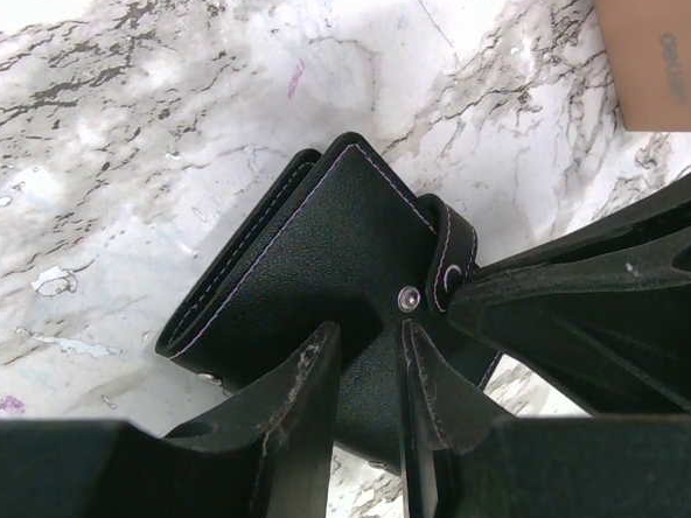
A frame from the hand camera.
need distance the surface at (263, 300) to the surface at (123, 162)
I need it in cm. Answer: Approximately 4.9 cm.
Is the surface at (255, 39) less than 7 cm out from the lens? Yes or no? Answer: No.
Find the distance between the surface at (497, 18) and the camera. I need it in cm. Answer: Approximately 17.9 cm.
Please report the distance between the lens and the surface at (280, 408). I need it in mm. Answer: Approximately 84 mm.
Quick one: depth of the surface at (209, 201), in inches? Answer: Approximately 5.7 in.
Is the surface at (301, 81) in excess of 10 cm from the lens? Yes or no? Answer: Yes.
